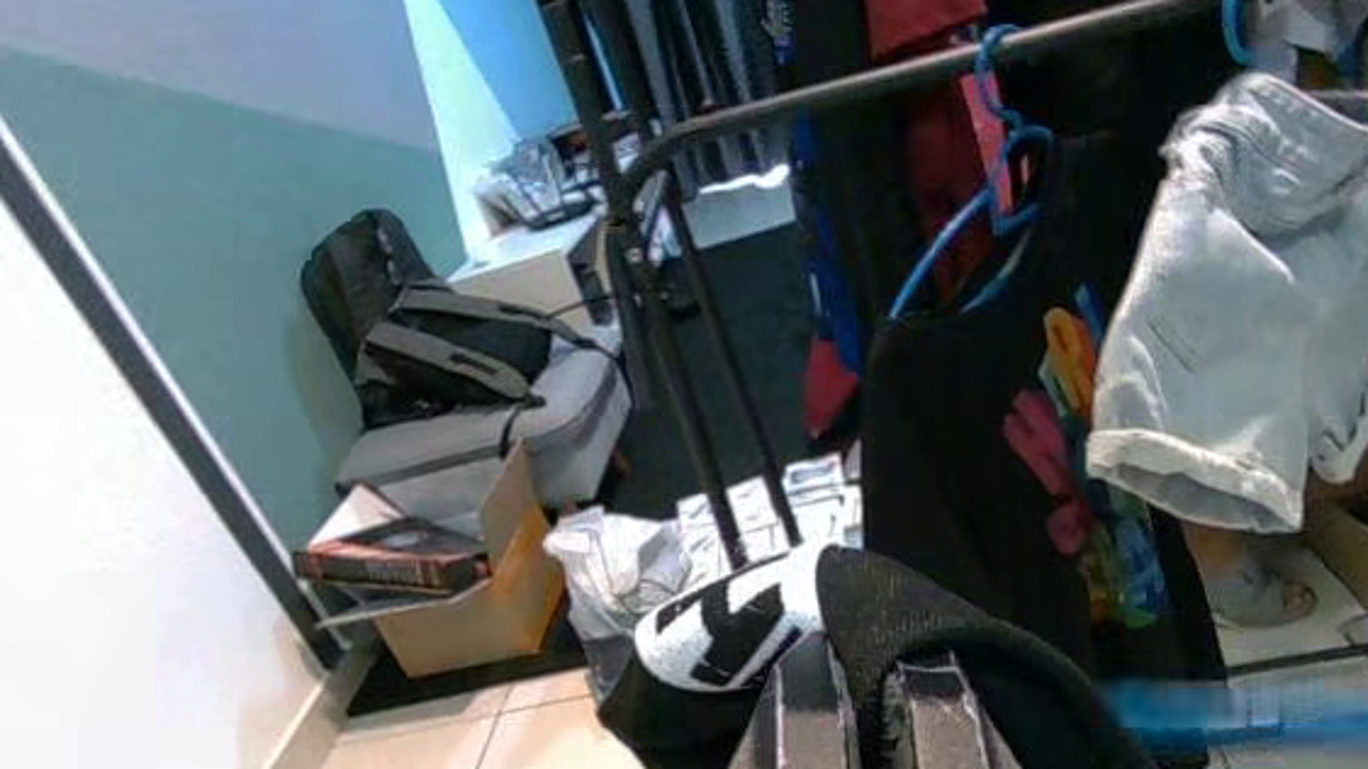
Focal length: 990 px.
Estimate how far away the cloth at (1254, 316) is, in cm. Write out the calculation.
Physical span ≈ 29.5 cm
Edge pixels: (1219, 523), (1294, 89)
Apparent span = sqrt((1294 - 1219)^2 + (523 - 89)^2) = 440 px
Distance = focal length * physical span / apparent span = 990 * 29.5 / 440 = 66.4 cm
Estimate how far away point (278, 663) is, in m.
1.611
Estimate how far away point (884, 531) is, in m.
0.714
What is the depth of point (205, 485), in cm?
155.2
